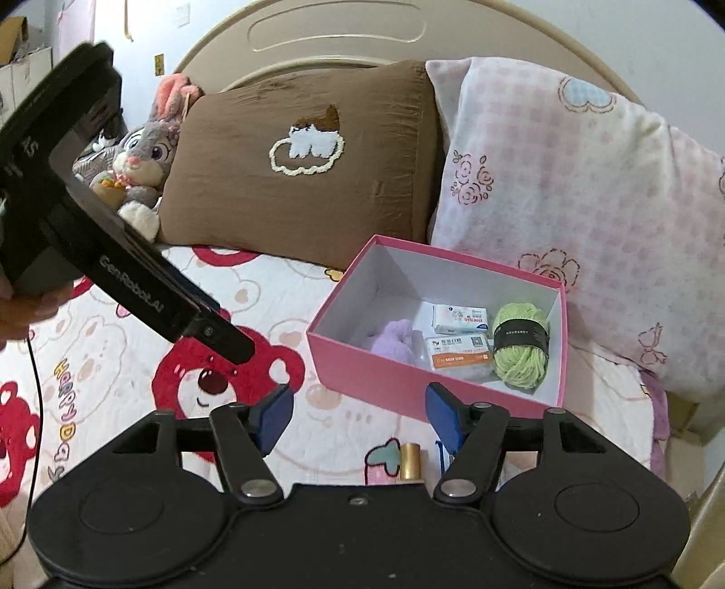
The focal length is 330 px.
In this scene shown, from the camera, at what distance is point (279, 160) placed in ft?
1.740

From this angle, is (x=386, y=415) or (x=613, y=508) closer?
(x=613, y=508)

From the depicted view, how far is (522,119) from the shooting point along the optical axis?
339 millimetres

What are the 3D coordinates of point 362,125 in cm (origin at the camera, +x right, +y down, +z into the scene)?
(0.7, -28.1, 44.8)

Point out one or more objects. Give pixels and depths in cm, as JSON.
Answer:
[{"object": "headboard", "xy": [340, 32], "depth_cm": 45.1}, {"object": "green yarn ball", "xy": [520, 349], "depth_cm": 38.6}, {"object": "pink floral pillow", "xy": [566, 181], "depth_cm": 35.3}, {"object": "orange-and-white packet", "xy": [458, 356], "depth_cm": 42.4}, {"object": "gold-capped bottle", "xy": [410, 459], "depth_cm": 35.1}, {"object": "grey bunny plush", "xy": [140, 167], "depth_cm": 64.2}]

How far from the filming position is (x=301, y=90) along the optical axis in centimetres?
50.0

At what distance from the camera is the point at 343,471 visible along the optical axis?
36.2 centimetres

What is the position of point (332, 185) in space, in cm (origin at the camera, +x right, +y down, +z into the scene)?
(-3.9, -20.1, 50.1)

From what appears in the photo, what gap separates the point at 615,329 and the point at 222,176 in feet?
2.424

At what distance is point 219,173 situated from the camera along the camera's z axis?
592mm

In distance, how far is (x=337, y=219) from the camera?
52.8 cm

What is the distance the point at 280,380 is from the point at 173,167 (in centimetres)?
58.0

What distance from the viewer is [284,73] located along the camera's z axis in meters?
0.548

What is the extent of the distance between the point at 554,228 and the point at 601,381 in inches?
9.30

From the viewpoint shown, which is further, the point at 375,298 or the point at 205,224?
the point at 205,224

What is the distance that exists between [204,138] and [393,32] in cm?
44.5

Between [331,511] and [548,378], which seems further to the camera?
[548,378]

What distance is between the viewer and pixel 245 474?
2.38 inches
